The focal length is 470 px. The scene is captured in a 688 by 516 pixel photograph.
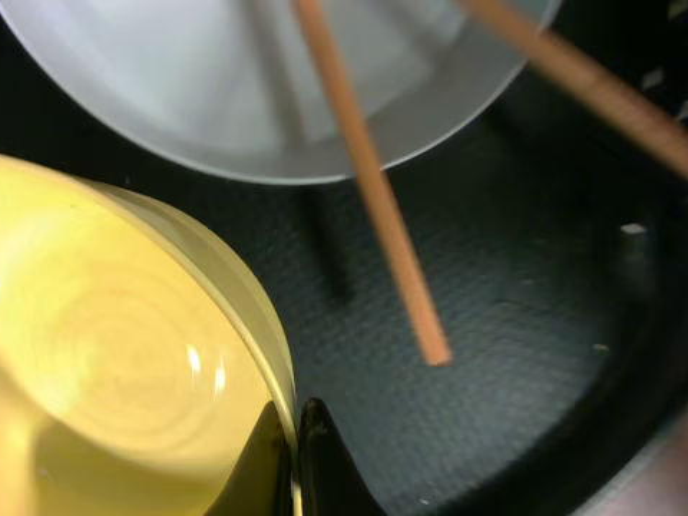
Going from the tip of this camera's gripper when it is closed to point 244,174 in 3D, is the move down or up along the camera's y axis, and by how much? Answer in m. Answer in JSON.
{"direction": "up", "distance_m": 0.060}

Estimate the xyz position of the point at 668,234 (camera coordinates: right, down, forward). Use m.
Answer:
(0.130, -0.010, 0.199)

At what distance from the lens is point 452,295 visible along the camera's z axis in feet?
0.60

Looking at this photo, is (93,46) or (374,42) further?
(374,42)

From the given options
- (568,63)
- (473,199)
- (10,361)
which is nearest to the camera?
(10,361)

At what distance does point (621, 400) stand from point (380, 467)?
0.10 metres

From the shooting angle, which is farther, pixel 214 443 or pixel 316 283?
pixel 316 283

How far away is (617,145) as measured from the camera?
0.19 m

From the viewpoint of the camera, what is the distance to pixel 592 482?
186mm

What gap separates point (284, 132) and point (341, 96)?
27 mm

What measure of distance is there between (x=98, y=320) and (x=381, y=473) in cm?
12.3

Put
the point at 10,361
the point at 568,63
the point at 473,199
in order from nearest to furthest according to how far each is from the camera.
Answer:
the point at 10,361
the point at 568,63
the point at 473,199

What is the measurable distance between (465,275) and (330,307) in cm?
5.3

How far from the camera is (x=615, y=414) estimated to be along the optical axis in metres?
0.20

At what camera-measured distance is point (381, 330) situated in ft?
0.58

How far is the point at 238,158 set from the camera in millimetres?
153

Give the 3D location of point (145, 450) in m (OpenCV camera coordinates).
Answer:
(-0.059, 0.057, 0.132)

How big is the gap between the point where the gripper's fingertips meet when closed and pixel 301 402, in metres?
0.08

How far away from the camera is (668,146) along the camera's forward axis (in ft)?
0.51

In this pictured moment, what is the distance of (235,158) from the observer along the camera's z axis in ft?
0.50

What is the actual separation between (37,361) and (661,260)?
231 mm

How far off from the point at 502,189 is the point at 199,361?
12.7 centimetres

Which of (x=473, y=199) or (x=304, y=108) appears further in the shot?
(x=473, y=199)

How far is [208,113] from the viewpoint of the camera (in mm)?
152

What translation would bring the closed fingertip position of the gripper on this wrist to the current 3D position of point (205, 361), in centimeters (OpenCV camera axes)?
(-3.0, -0.4, 3.6)

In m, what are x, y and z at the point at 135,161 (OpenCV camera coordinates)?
(-0.071, -0.033, 0.152)

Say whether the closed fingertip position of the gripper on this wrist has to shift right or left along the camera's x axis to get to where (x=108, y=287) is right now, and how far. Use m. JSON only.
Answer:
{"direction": "left", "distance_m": 0.057}
